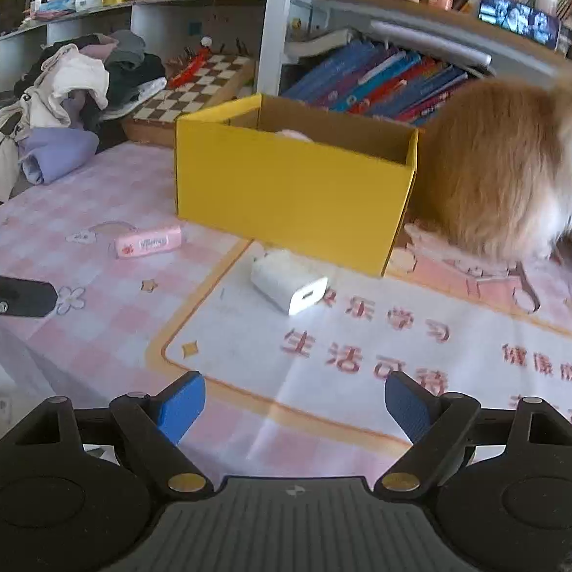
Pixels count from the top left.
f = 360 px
Question: Which would take more wrapping paper to cover completely, the white charger block at pixel (282, 277) or the yellow cardboard box at pixel (330, 198)?
Answer: The yellow cardboard box

Question: A cursor meant for the phone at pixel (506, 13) was placed on the white charger block at pixel (282, 277) by mistake. Which direction, as seen in this photo, corrects it: left or right?
Answer: Right

Question: Which horizontal direction in the image must a gripper holding the fluffy orange cat go to deliver it to the white charger block at pixel (282, 277), left or right?
Answer: Left

Question: If a gripper carried one of them right in front of its camera, which would leave less of the scene visible, the yellow cardboard box at pixel (330, 198) or the white charger block at pixel (282, 277)?
Answer: The yellow cardboard box

Question: If this image were projected onto a see-through screen, is the phone on the left or right for viewers behind the screen?
Answer: Left

